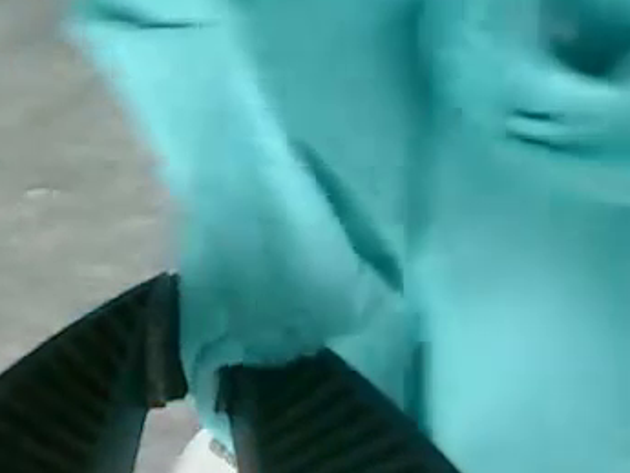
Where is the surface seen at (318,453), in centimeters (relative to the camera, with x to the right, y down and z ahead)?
(0.0, 2.5, 9.7)

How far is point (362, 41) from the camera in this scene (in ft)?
0.426

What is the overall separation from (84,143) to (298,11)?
5.7 cm

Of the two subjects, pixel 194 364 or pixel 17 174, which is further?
pixel 17 174

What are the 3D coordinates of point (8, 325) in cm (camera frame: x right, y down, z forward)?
(-7.4, 2.2, 19.7)

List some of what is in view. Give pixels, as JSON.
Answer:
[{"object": "teal shirt", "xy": [521, 94]}]

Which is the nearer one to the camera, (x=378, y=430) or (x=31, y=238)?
(x=378, y=430)

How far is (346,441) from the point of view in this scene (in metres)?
0.099

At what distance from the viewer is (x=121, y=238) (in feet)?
0.580

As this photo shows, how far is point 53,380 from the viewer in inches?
4.09

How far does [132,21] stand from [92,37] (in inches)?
0.51

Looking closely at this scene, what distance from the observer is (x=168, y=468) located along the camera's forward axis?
9.04 inches

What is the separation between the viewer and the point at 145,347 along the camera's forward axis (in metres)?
0.117

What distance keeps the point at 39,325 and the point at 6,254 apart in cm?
2.3

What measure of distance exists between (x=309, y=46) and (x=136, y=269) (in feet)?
0.249

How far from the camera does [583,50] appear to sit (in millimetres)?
130

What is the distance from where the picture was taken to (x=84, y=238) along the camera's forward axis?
177 millimetres
